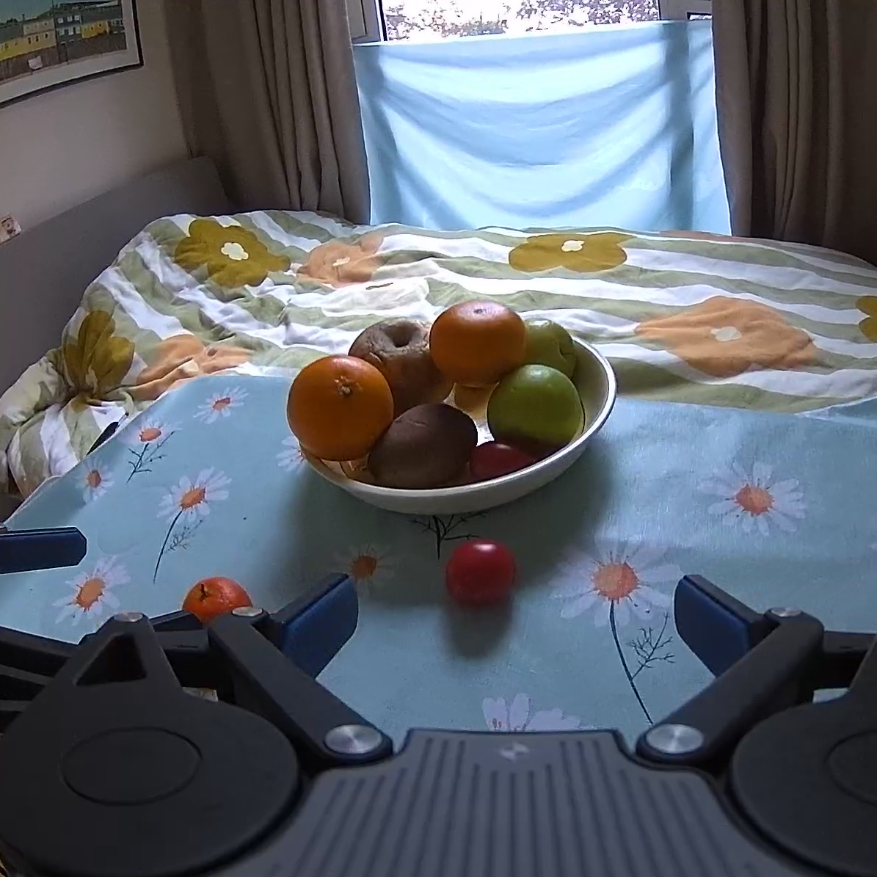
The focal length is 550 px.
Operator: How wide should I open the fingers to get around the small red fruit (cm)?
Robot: Around 3.2 centimetres, I'd say.
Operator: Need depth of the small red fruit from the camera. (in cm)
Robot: About 23.9 centimetres from the camera.
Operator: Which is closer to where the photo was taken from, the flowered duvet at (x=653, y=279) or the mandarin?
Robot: That would be the mandarin.
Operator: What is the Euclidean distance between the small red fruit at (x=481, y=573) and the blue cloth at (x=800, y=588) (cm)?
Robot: The distance is about 15.3 centimetres.
